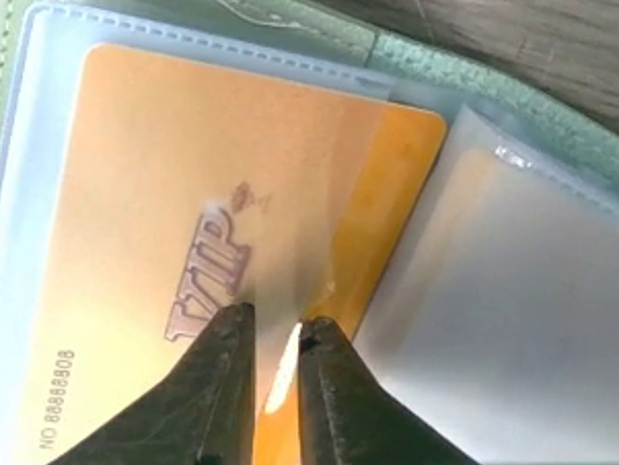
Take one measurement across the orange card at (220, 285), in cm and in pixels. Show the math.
Physical size ≈ 5.3 cm
Edges: (48, 251), (360, 314)
Apparent size = sqrt((360 - 48)^2 + (314 - 251)^2) = 318 px
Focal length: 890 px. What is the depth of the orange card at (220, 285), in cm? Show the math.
Depth = focal length * physical size / apparent size = 890 * 5.3 / 318 = 14.8 cm
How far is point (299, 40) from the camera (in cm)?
13.5
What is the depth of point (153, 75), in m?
0.131
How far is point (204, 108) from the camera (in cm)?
13.3
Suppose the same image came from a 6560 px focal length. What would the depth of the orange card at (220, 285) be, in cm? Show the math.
Depth = focal length * physical size / apparent size = 6560 * 5.3 / 318 = 109.3 cm
